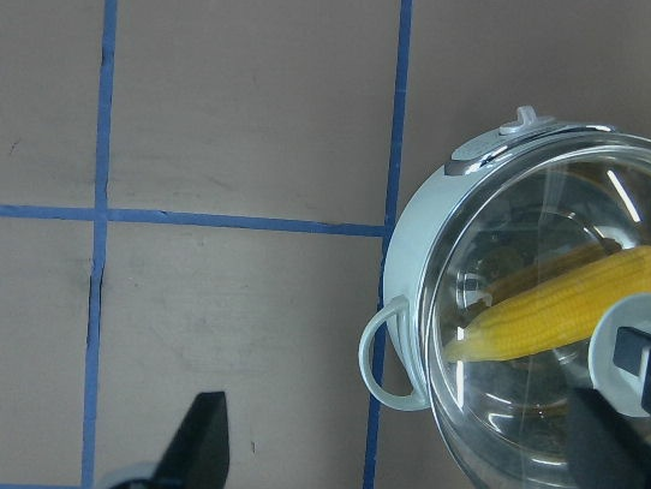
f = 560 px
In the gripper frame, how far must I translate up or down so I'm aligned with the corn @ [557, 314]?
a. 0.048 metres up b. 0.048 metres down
b.
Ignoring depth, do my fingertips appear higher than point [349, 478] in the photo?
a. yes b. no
a.
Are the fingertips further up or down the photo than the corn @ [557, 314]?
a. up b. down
b.
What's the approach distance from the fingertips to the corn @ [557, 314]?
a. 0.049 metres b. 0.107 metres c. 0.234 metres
c.
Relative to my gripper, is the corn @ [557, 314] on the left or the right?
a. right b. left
a.
